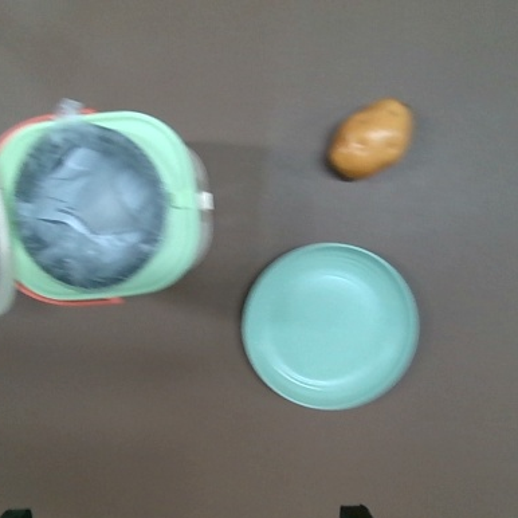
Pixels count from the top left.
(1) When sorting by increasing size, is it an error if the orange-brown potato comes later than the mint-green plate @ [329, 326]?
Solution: yes
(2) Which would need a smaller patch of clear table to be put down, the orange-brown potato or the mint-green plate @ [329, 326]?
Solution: the orange-brown potato
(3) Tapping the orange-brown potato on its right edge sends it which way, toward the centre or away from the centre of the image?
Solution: toward the centre
